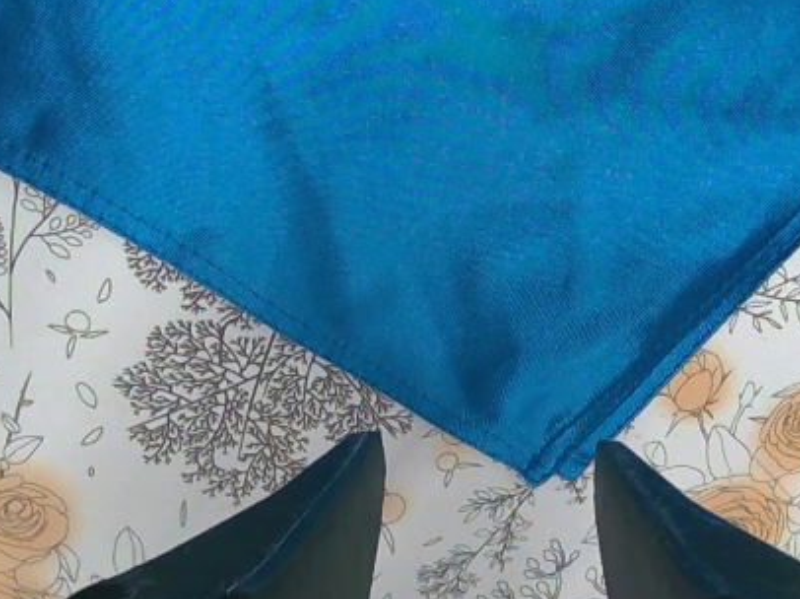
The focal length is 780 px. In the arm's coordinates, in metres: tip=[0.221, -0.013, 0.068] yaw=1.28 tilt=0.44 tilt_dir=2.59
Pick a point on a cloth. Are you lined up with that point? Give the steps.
Cloth: at (493, 136)
Spot straight below the gripper: (463, 344)
Gap right in the image ≈ 0.007 m
Gap up in the image ≈ 0.050 m
Image right, in the arm's axes = (cos(yaw), sin(yaw)) = (cos(1.28), sin(1.28)) = (0.287, 0.958)
Image up, in the arm's axes = (-sin(yaw), cos(yaw)) = (-0.958, 0.287)
Move = gap right × image right + gap up × image up = 0.007 × (0.287, 0.958) + 0.050 × (-0.958, 0.287) = (-0.046, 0.021) m
Target = tip + move = (0.221, -0.013) + (-0.046, 0.021) = (0.175, 0.008) m
Length of the move = √((-0.046)² + 0.021²) = 0.051 m
Lined up (within 0.02 m)? 0.051 ≥ 0.02, so no
